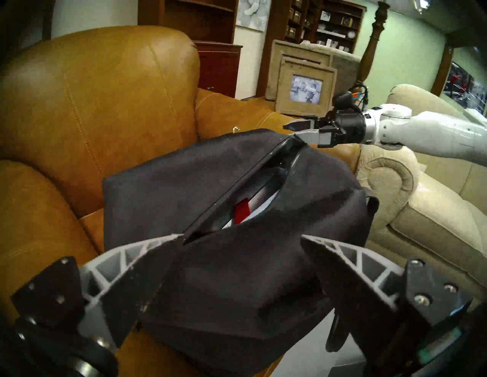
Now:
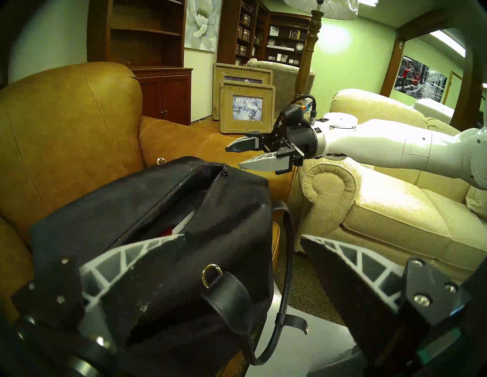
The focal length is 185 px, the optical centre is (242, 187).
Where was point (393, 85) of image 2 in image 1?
[442, 88]
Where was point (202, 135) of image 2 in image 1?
[262, 112]
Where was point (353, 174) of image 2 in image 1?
[412, 172]
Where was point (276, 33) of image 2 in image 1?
[328, 19]
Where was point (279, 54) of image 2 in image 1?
[329, 39]
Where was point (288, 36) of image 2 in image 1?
[340, 22]
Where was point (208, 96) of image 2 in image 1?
[253, 76]
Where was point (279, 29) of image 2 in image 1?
[331, 15]
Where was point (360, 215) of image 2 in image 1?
[411, 218]
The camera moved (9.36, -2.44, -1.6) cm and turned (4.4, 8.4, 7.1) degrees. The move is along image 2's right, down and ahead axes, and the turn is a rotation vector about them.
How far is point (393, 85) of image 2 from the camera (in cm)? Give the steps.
Same point in image 1: (442, 88)
Lens distortion: too large to triangulate
Estimated depth ~ 280.4 cm
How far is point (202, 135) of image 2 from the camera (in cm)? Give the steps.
Same point in image 1: (262, 112)
Lens distortion: small
Corrected for the turn = (262, 112) rotated by (-4.4, -8.4, -7.1) degrees = (226, 128)
Shift in x = 226 - 202 = 24 px
Pixels from centre = 226 - 242 = -16 px
Depth = (focal length * move right - pixels from centre * move ahead) / shift = (185 * 9.36 - (-16) * (-1.6)) / 24 = (1731.6 - 25.6) / 24 = 1706 / 24 = 71.1 cm
